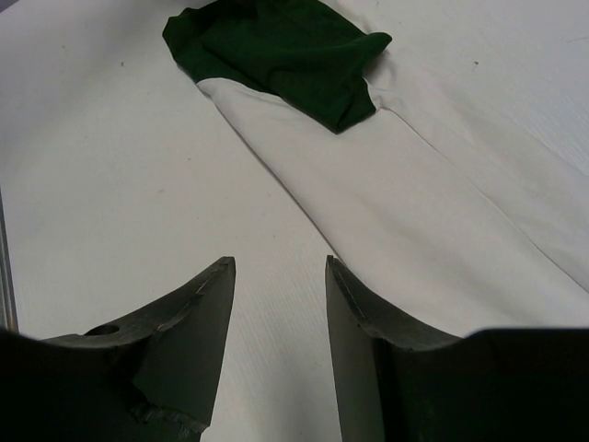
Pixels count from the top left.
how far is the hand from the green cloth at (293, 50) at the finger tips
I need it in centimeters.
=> 26.7
